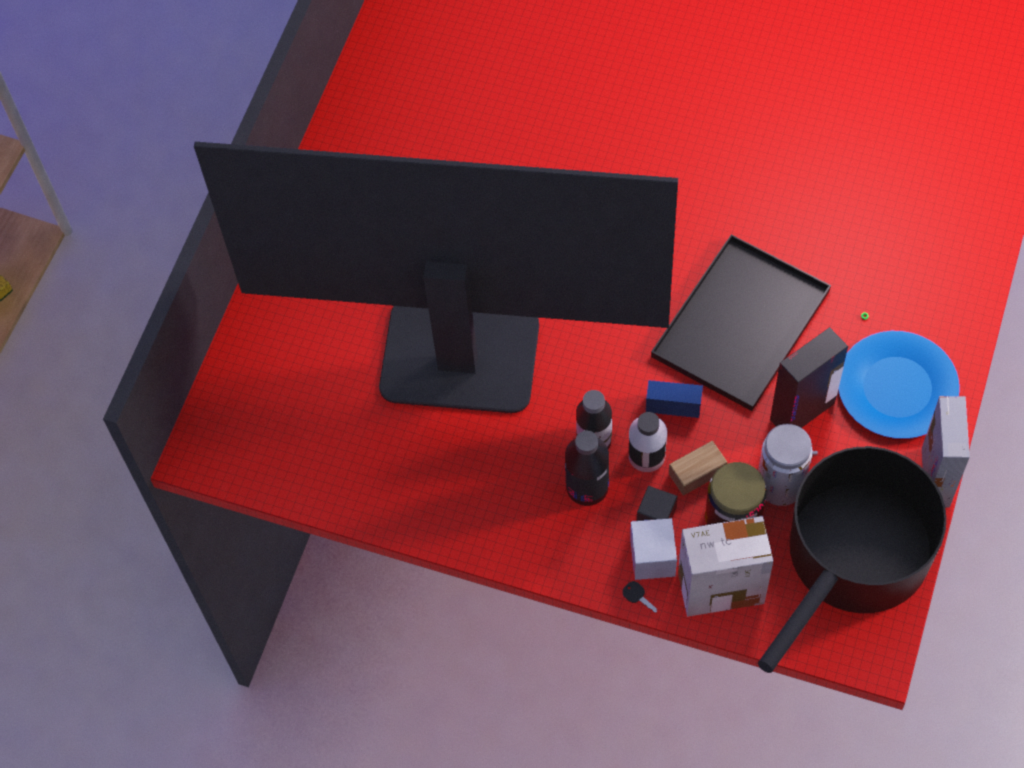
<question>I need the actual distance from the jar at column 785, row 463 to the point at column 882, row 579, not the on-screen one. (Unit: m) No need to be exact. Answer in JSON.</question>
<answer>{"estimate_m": 0.2}</answer>
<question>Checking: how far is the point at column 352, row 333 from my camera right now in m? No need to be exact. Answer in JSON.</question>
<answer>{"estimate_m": 2.9}</answer>
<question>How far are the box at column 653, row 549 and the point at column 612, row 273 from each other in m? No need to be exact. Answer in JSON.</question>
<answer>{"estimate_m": 0.4}</answer>
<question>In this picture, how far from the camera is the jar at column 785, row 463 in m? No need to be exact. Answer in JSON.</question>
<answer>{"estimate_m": 2.7}</answer>
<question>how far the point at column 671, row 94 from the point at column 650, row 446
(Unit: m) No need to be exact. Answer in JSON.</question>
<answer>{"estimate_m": 0.6}</answer>
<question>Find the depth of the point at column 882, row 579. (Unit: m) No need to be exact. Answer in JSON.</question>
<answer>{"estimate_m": 2.7}</answer>
